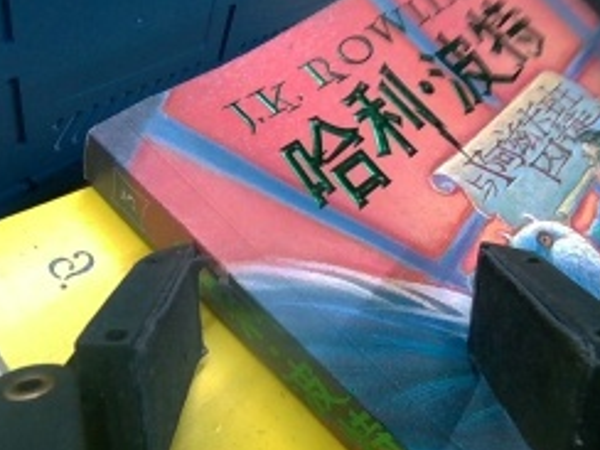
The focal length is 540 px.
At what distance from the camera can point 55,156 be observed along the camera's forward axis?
0.564 ft

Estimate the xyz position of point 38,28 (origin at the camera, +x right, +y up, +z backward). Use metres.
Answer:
(-0.065, 0.049, -0.133)

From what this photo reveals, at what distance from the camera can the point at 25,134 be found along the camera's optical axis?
15.5cm

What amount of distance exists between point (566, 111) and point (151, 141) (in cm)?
13.6

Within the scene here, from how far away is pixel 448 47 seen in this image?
0.17 m

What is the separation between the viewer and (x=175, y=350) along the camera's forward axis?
0.08 m

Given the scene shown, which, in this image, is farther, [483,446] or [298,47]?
[298,47]

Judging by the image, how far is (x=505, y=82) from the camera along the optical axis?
173mm

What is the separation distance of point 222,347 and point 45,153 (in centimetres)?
10.3

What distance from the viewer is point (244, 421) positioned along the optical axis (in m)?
0.09

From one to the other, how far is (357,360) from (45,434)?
54 mm

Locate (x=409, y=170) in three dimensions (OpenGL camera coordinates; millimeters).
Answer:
(27, 13, -134)

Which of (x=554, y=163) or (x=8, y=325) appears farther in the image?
(x=554, y=163)

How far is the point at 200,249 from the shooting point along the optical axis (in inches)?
3.86

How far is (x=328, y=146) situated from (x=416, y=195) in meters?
0.02

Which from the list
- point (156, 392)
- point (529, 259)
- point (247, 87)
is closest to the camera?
point (156, 392)

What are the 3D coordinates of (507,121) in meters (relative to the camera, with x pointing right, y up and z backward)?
(0.063, 0.031, -0.166)

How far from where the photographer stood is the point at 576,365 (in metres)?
0.07

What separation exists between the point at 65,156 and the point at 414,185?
116mm

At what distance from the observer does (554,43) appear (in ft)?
0.62

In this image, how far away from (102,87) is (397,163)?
3.78 inches

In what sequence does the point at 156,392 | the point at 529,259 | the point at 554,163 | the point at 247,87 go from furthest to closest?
the point at 554,163
the point at 247,87
the point at 529,259
the point at 156,392

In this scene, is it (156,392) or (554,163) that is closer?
(156,392)
